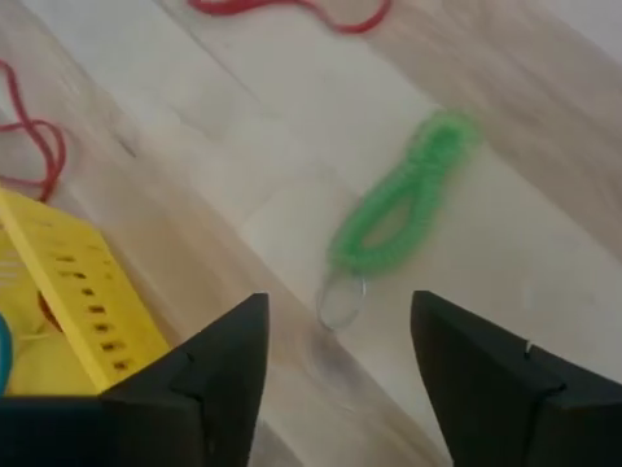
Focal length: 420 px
1. When laying out callouts, which side of the green coil, left or right, is farther from the gripper?
right
2. If this image were split down the middle into two tiles, which tile would hold the green coil, right or left?
right
